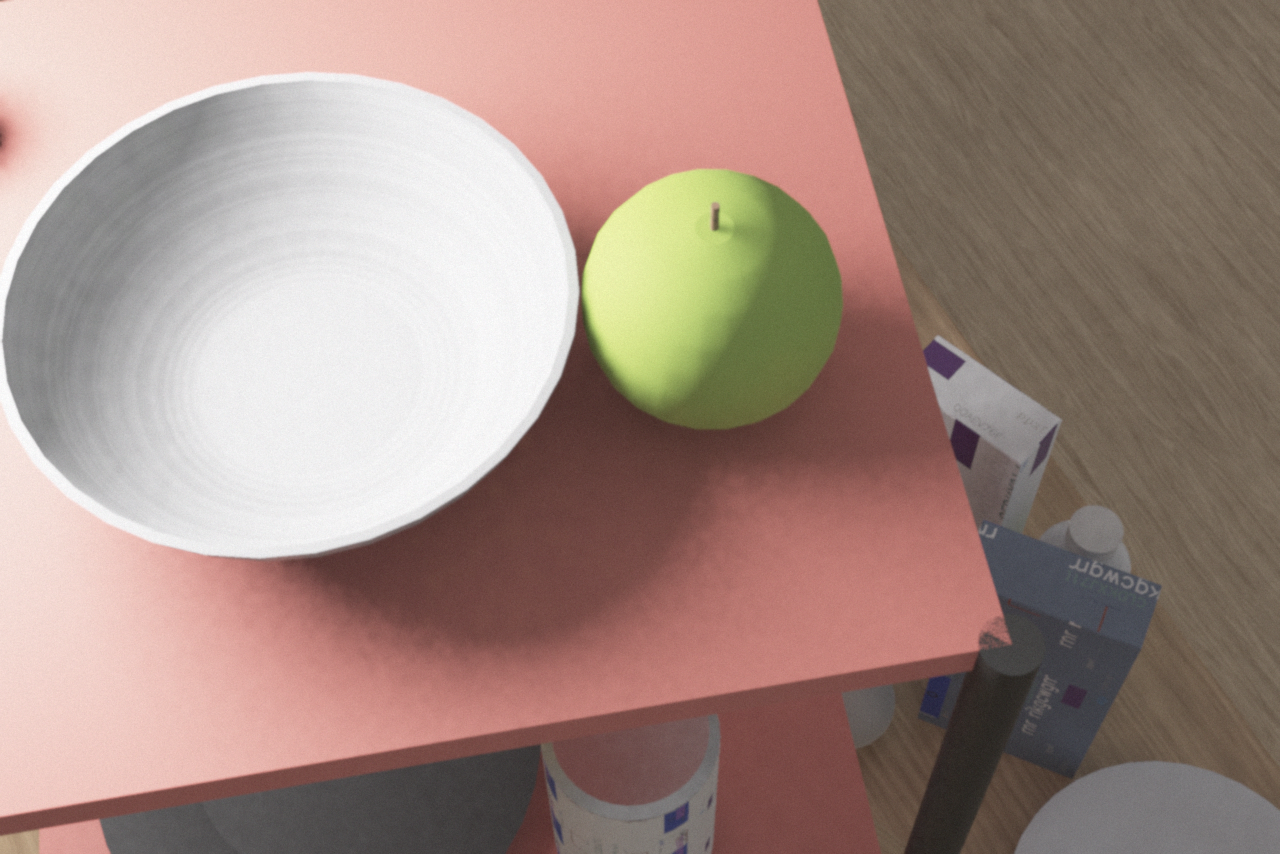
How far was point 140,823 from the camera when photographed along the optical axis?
0.79m

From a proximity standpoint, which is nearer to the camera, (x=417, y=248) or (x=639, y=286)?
(x=639, y=286)

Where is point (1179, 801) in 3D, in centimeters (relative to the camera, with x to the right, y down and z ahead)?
(31.4, 21.8, 110.2)

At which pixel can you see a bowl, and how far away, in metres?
[285, 316], 0.583 metres

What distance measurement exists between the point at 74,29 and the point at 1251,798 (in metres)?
0.79

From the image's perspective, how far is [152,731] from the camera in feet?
1.70

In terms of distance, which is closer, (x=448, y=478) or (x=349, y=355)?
(x=448, y=478)

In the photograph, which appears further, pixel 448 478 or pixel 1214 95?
pixel 1214 95

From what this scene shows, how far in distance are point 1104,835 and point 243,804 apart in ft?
1.75

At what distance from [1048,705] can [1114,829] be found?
0.10 metres

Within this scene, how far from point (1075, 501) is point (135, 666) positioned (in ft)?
2.66

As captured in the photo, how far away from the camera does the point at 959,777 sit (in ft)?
1.95

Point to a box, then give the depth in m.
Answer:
(1078, 636), 0.977 m

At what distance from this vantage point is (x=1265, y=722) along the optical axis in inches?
71.30

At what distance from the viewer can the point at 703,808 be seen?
70.9 centimetres

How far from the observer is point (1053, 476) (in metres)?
1.23

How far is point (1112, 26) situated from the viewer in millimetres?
2264

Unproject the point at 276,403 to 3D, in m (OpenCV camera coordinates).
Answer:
(-0.109, -0.007, 0.567)

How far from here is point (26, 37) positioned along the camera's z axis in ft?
2.12
